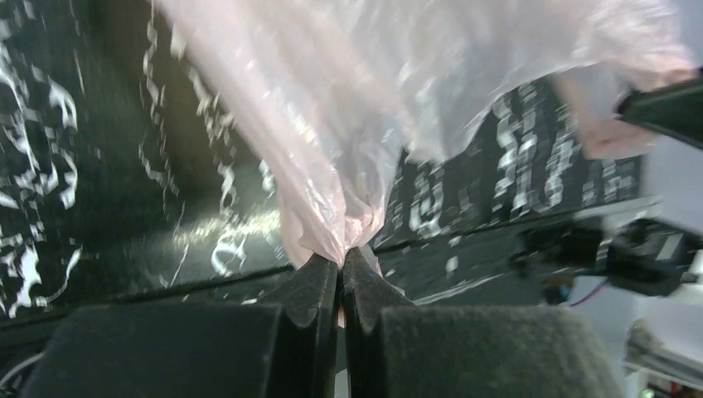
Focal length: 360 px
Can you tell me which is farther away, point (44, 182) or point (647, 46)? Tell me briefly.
Farther: point (44, 182)
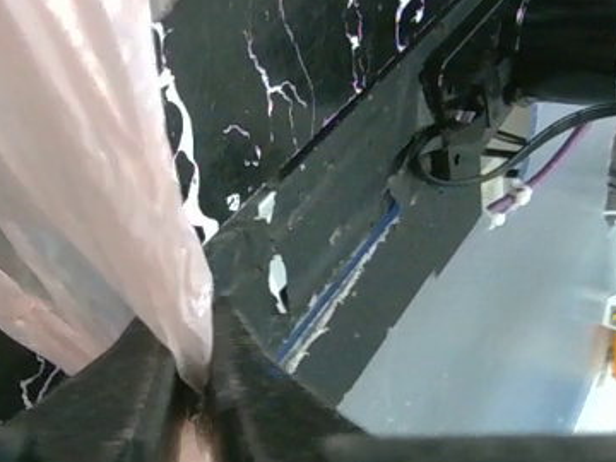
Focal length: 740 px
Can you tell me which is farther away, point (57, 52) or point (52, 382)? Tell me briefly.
Farther: point (52, 382)
